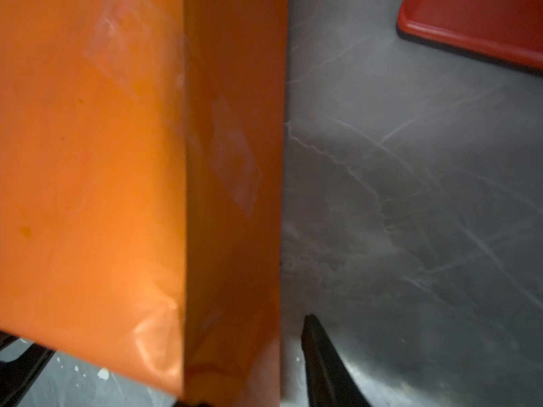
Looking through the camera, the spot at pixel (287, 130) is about 116mm away.
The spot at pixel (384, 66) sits 99mm from the camera.
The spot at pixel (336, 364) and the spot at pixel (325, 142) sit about 83mm from each other.
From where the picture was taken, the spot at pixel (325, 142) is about 109mm away.
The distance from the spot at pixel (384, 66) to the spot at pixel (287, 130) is 49mm.
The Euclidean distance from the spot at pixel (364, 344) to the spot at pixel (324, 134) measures 91mm.
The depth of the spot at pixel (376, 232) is 101mm.
